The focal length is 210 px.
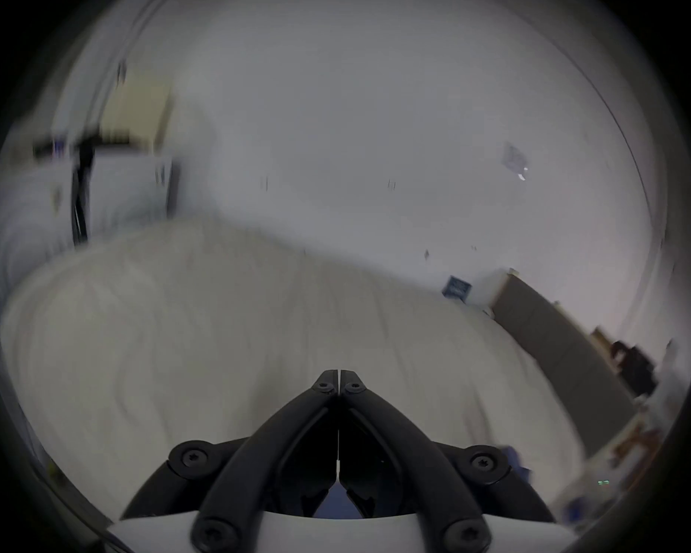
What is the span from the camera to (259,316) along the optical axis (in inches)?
18.59

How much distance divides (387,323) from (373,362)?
7.70 inches

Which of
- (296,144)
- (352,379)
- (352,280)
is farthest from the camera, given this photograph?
(296,144)

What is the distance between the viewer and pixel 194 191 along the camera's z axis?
1.037 m

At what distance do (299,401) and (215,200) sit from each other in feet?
4.406

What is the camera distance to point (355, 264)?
1093mm

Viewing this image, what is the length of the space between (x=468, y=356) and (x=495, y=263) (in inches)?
33.22

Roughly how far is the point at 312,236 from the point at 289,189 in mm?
287

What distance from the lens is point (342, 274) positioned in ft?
2.881

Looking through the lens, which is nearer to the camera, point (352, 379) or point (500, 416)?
point (352, 379)

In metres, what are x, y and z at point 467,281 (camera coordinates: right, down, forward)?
(0.787, 0.031, 1.223)

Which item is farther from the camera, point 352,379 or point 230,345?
point 230,345

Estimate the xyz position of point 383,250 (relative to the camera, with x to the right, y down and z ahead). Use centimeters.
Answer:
(21.2, -14.4, 116.2)

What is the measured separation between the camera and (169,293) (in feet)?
1.301

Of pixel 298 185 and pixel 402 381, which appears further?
pixel 298 185

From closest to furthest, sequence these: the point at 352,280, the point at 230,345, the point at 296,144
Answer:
the point at 230,345
the point at 352,280
the point at 296,144

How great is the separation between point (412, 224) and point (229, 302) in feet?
3.171

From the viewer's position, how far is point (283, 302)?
0.558 meters

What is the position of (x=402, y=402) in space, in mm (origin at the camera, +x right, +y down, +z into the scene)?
(126, 275, 400)

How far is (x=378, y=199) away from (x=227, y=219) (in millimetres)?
790

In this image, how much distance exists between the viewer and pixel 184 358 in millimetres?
293

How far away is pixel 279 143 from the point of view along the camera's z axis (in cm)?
94.0

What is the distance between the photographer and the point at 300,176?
1012mm
